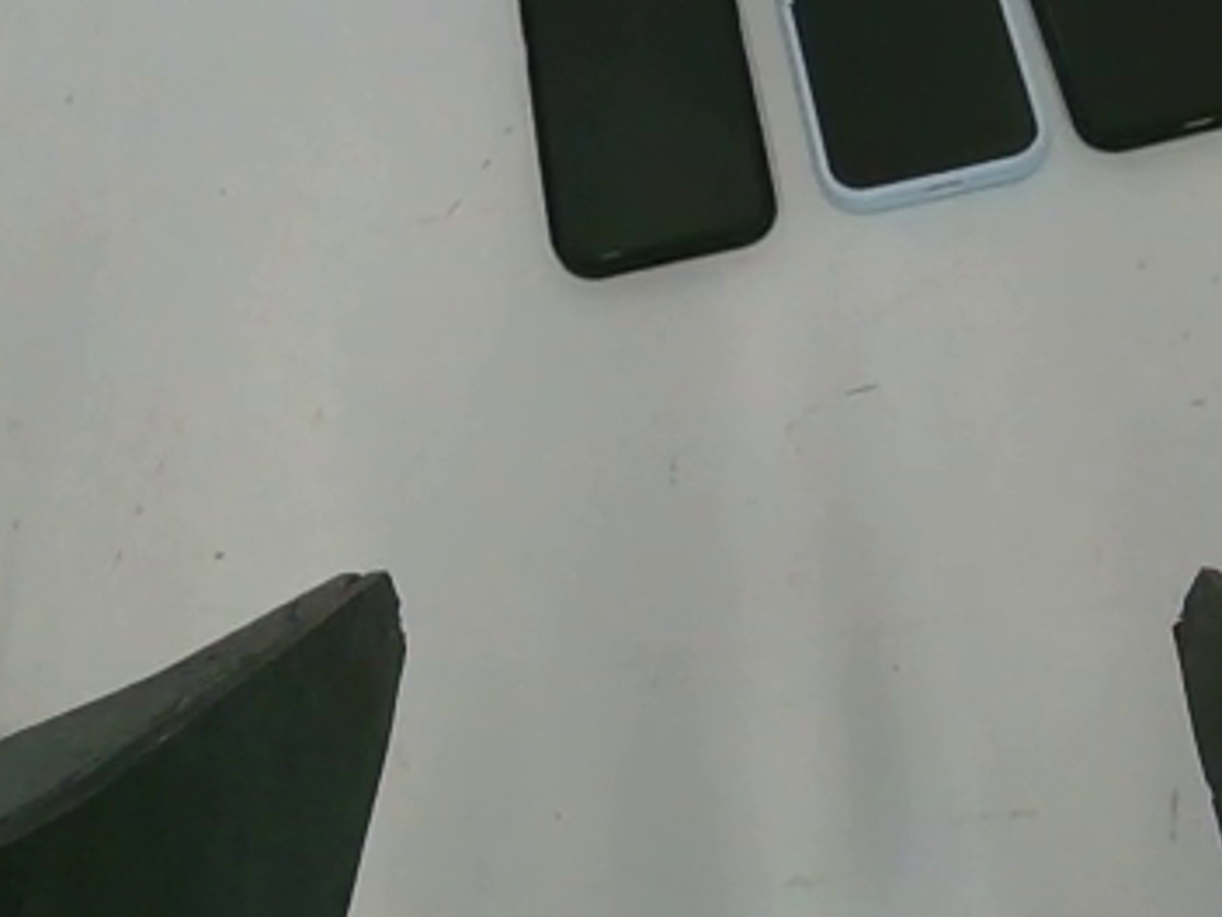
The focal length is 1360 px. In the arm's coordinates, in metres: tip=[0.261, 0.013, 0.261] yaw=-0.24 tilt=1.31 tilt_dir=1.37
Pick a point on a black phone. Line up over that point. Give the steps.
Black phone: at (900, 36)
Where the gripper would land: (900, 872)
Error right in the image ≈ 0.009 m
Error up in the image ≈ 0.267 m
Image right, in the arm's axes = (cos(yaw), sin(yaw)) = (cos(-0.24), sin(-0.24)) = (0.971, -0.238)
Image up, in the arm's axes = (-sin(yaw), cos(yaw)) = (0.238, 0.971)
Move = error right × image right + error up × image up = 0.009 × (0.971, -0.238) + 0.267 × (0.238, 0.971) = (0.072, 0.257) m
Goal = tip + move = (0.261, 0.013) + (0.072, 0.257) = (0.333, 0.270) m
Length of the move = √(0.072² + 0.257²) = 0.267 m
Lined up before moving (within 0.02 m)? 0.267 ≥ 0.02, so no
